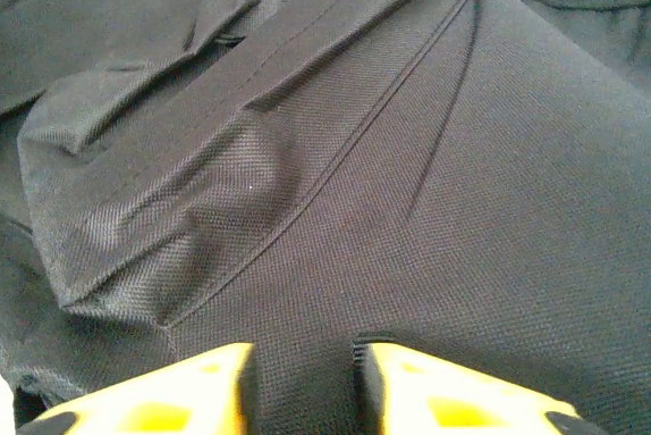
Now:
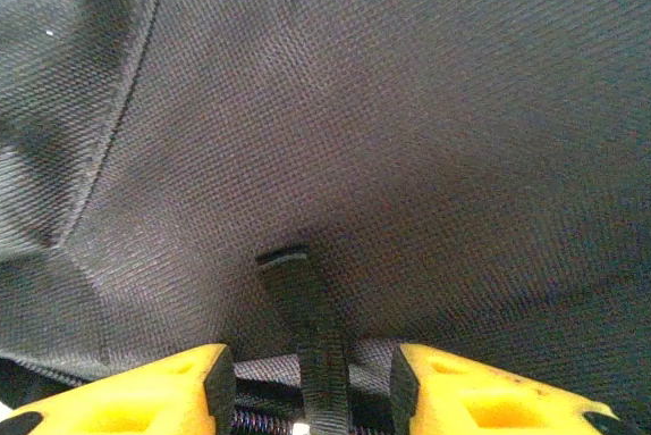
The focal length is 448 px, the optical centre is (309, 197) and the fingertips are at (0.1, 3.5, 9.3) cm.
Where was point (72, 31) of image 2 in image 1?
[261, 191]
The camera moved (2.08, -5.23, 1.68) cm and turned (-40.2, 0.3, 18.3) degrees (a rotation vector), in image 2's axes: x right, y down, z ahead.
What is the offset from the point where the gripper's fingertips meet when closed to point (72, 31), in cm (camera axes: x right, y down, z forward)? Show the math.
In image 1: (261, 191)
Lens distortion: small
Without the rotation = (261, 191) rotated by (40.2, -0.3, -18.3) degrees = (182, -160)
Parallax in y = -160 - 31 = -191 px
Pixels from centre = -160 - 197 = -357 px
Depth = (focal length · move down - pixels from centre · move ahead) / parallax = (448 · (-5.23) - (-357) · 1.68) / (-191) = (-2343.04 - (-599.76)) / (-191) = -1743.28 / (-191) = 9.1 cm
Right of the camera = (x - centre x) · depth / focal length = (72 - 309) · 9.1 / 448 = -4.8 cm
Down from the camera = (y - centre y) · depth / focal length = (31 - 197) · 9.1 / 448 = -3.4 cm
Offset = (right, down, depth) - fingertips = (-4.8, -3.4, 9.1) - (0.1, 3.5, 9.3) = (-4.9, -6.9, -0.2) cm
If I closed now, would that point be between the fingertips? no
